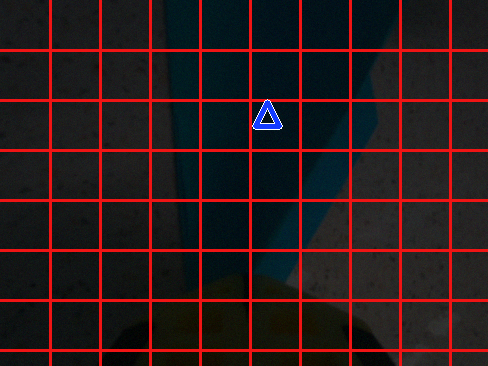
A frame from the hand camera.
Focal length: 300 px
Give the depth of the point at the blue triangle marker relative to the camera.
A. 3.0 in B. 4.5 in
B
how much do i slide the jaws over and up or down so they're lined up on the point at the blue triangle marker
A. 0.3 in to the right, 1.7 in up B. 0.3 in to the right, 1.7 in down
A
